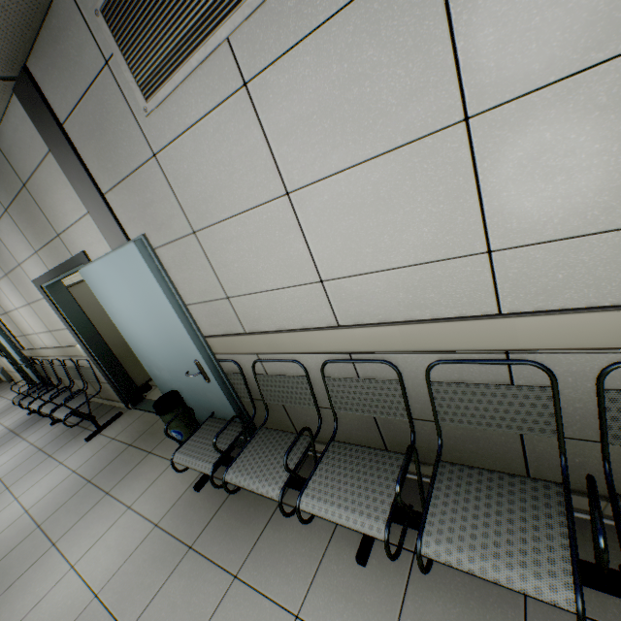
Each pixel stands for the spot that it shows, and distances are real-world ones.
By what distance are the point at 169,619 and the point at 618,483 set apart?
255 centimetres

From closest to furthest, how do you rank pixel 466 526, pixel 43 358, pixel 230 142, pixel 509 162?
pixel 509 162 → pixel 466 526 → pixel 230 142 → pixel 43 358

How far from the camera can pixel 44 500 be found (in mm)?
3449

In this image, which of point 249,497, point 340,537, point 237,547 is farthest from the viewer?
point 249,497

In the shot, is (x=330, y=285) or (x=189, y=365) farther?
(x=189, y=365)

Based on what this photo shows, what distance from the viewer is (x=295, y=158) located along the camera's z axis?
1.44m

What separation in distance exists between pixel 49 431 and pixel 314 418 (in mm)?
5254

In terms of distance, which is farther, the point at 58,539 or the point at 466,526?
the point at 58,539

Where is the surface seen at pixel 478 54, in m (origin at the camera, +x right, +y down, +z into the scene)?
(0.53, -0.80, 0.97)

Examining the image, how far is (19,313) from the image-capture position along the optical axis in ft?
17.2

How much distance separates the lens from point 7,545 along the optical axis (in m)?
3.00

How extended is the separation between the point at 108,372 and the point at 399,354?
14.4 feet

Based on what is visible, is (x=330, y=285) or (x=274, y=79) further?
(x=330, y=285)

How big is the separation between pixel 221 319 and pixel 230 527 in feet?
4.98

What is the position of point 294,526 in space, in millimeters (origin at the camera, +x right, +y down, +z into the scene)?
(-108, 1453, 2090)

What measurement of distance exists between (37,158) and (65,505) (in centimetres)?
335

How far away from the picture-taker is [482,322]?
1339 mm

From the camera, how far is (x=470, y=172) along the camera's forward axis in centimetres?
113

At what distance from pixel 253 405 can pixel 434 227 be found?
6.40 feet

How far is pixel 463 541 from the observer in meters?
1.26

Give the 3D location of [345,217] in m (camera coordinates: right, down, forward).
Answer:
(0.17, -0.44, 1.46)

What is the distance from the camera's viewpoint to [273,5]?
118 cm

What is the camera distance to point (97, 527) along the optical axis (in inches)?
109
